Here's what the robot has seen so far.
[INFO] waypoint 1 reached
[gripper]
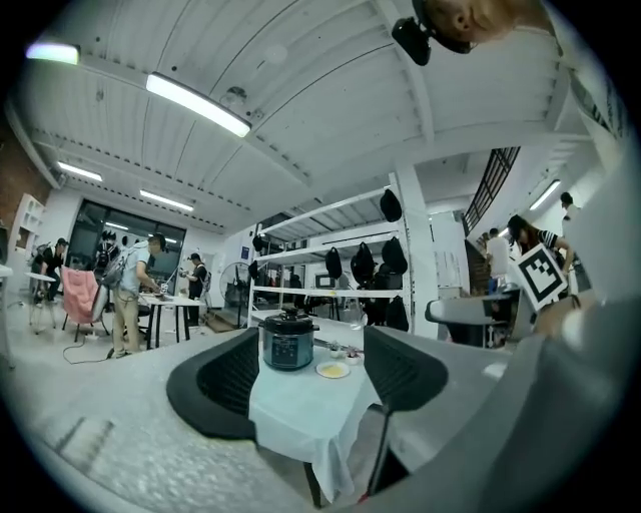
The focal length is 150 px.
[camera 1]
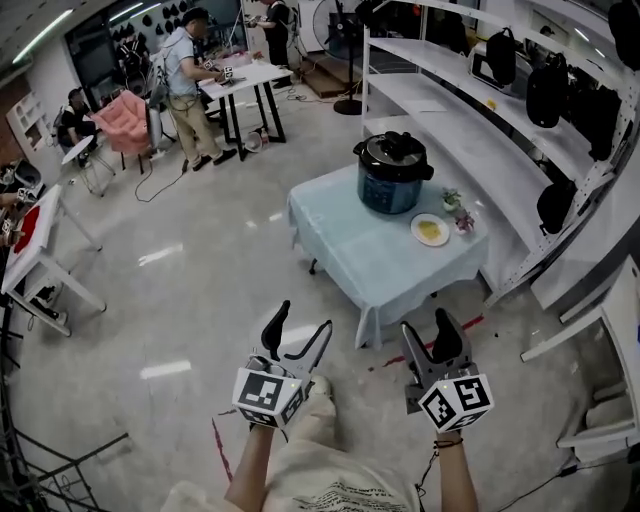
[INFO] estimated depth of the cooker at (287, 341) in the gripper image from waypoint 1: 0.59 m
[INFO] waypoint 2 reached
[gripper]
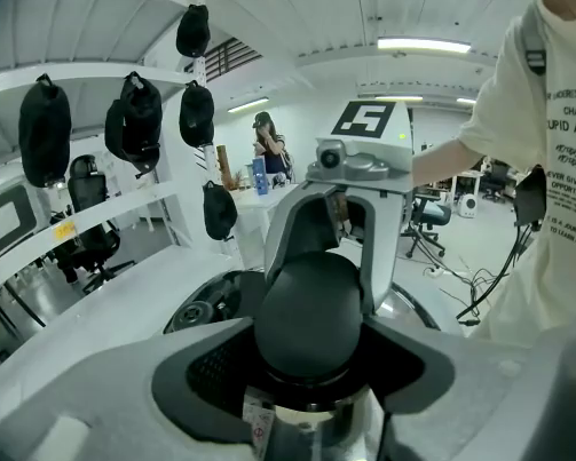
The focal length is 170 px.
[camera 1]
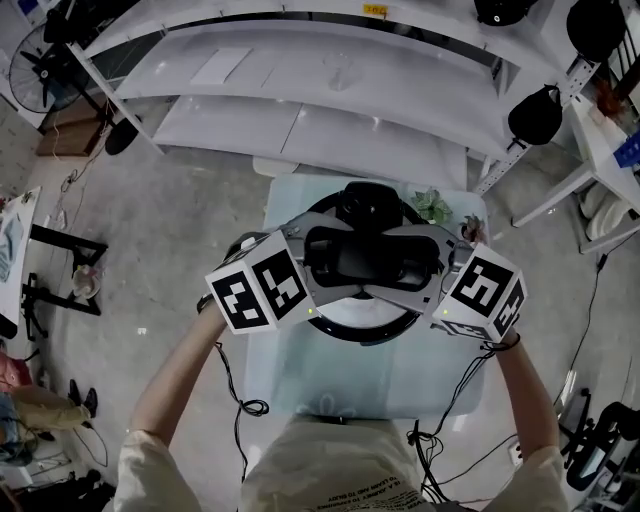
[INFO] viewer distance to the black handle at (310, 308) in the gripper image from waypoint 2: 0.09 m
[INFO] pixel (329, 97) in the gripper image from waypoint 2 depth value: 3.54 m
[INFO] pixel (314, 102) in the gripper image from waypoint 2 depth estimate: 3.68 m
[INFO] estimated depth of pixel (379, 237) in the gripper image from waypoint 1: 1.13 m
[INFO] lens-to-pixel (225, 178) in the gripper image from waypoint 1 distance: 2.46 m
